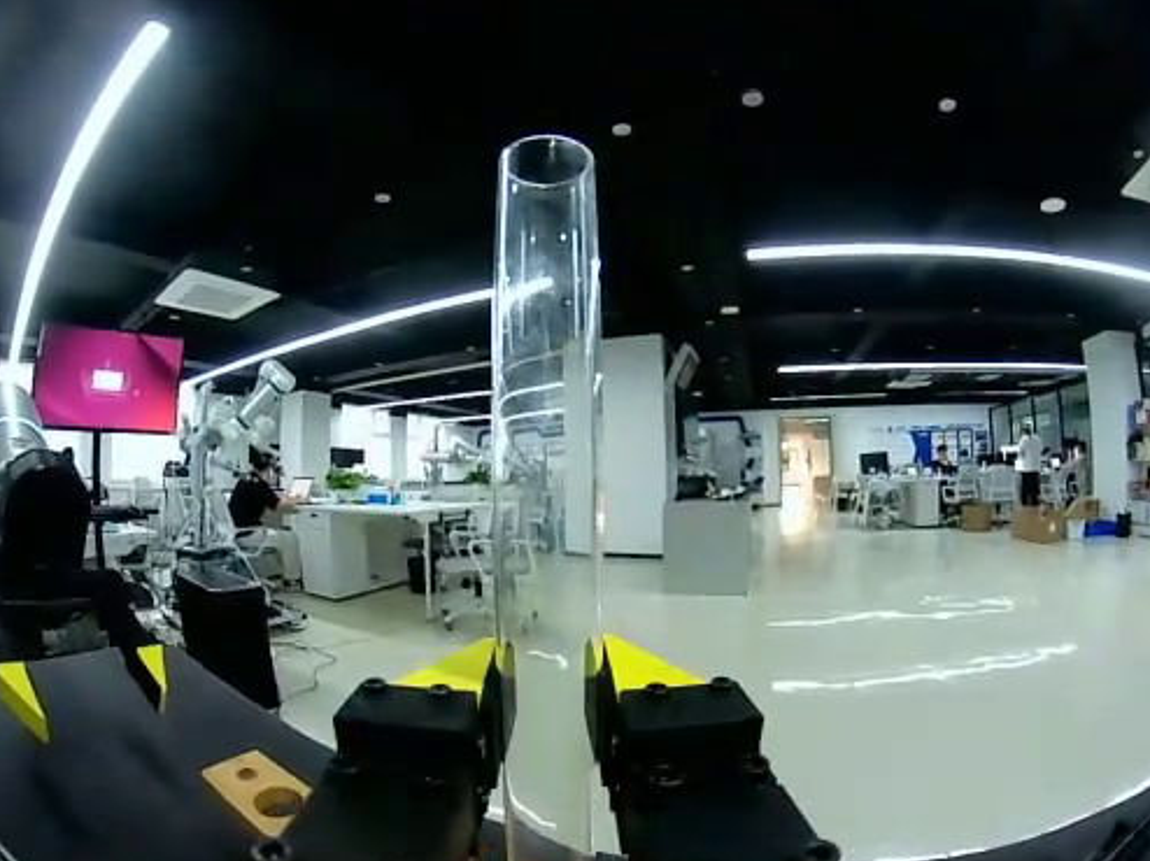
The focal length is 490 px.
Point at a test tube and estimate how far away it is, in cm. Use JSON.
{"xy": [543, 345], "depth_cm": 10.1}
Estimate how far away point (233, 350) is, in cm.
457.2
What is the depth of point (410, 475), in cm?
475.6
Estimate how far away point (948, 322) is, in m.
3.873
